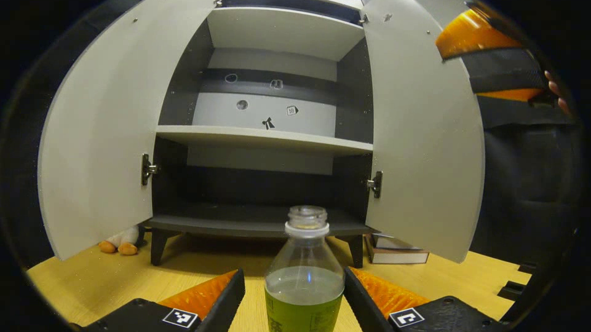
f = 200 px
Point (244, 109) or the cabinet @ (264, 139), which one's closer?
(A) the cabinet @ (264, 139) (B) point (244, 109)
(A)
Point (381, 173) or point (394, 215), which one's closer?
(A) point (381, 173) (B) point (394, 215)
(B)
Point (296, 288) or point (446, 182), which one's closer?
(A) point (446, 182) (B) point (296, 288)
(B)
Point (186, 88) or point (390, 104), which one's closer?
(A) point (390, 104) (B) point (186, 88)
(A)
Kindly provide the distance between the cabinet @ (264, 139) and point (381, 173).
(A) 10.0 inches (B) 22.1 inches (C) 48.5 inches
(A)
